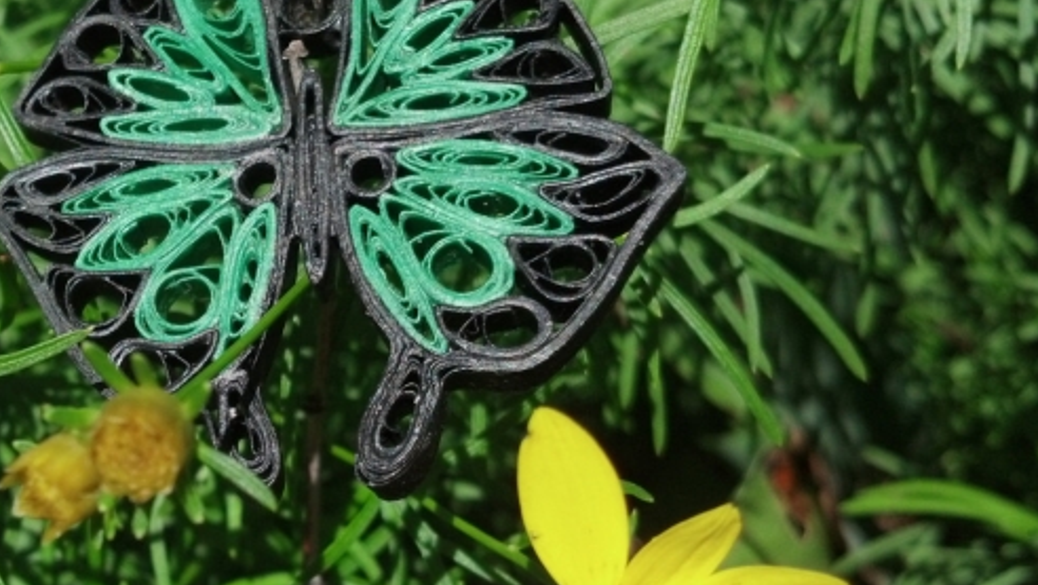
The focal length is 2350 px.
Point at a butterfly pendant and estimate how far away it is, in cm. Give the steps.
Location: (340, 174)
Edges: (11, 174), (682, 180)
Span in pixels = sqrt((682 - 11)^2 + (180 - 174)^2) = 671 px
Real span: about 6.4 cm
Depth = focal length * real span / span in pixels = 2350 * 6.4 / 671 = 22.4 cm
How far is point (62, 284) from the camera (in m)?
0.219
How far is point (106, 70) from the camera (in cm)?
23.1
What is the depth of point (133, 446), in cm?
19.2
